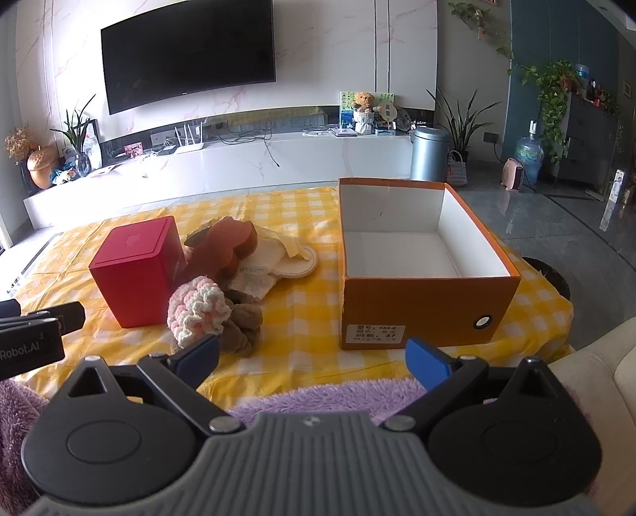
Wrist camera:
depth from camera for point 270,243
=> 0.356m
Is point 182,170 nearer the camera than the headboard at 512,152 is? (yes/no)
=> I can't spot any headboard.
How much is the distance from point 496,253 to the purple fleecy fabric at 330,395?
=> 0.239m
